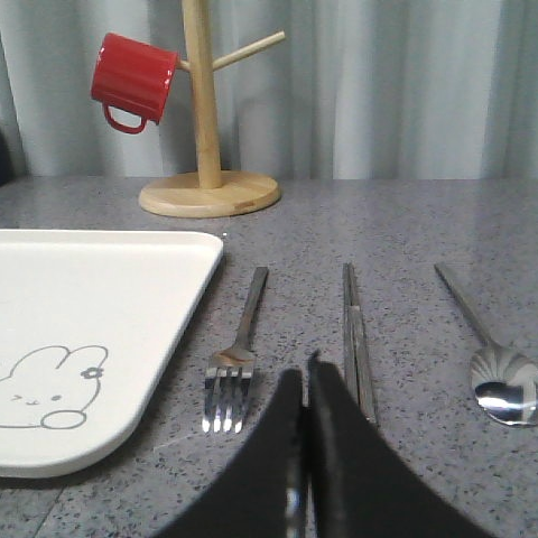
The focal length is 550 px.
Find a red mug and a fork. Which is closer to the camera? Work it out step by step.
Red mug: pixel (135, 72), depth ≈ 50.2 cm
Fork: pixel (229, 370), depth ≈ 27.4 cm
Comparison: 27.4 < 50.2
Closer to the camera: fork
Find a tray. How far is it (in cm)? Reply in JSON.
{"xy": [67, 322], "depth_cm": 34.6}
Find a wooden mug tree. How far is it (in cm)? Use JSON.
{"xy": [211, 191], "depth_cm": 57.7}
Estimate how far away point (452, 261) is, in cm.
43.2
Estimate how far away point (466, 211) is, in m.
0.545
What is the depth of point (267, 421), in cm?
8.9
